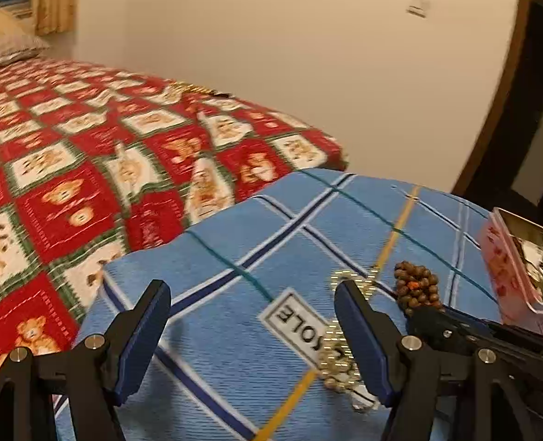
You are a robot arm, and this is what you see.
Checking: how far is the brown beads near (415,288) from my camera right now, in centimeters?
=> ~19.0 cm
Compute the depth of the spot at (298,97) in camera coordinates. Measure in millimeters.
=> ~1335 mm
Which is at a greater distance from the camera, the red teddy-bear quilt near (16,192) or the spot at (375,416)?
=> the red teddy-bear quilt near (16,192)
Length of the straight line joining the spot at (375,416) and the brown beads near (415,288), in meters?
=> ~0.097 m
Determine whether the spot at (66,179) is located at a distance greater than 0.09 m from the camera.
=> yep
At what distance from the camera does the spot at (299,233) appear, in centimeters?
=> ~23.3 cm
